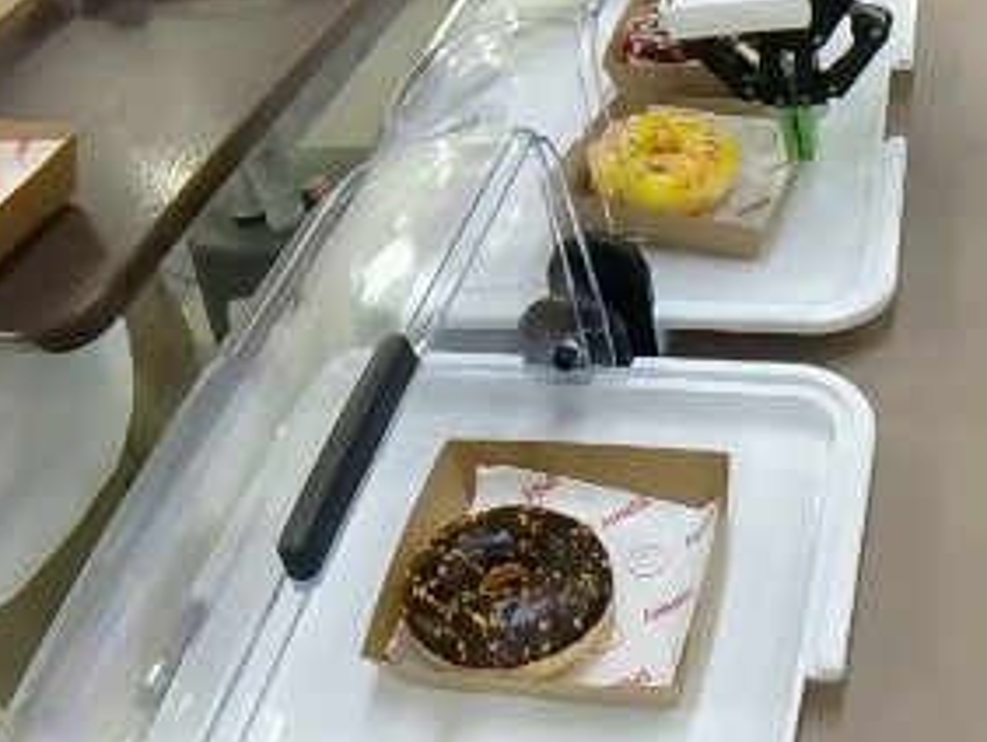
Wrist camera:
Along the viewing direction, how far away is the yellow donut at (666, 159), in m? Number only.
0.75
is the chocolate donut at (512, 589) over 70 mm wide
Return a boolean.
true
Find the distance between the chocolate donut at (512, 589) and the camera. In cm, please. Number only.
55
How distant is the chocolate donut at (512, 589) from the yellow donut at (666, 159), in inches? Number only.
13
